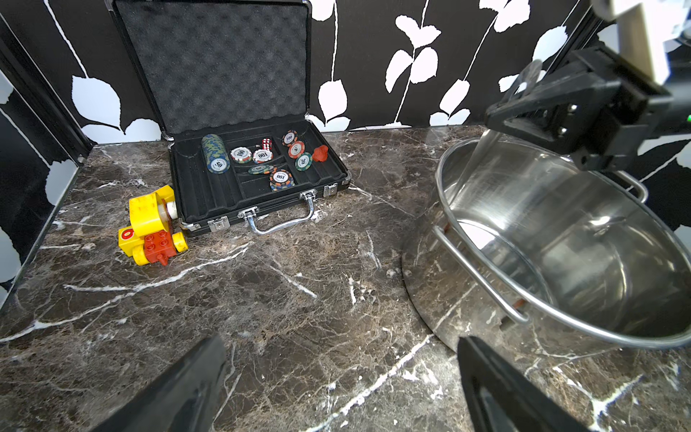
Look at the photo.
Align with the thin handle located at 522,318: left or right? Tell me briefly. Right, I think.
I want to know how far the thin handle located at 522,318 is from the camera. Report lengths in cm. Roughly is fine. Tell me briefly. Looks like 21 cm.
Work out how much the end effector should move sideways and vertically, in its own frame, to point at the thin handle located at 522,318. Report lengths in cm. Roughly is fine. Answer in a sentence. Move 16 cm to the right and 9 cm down.
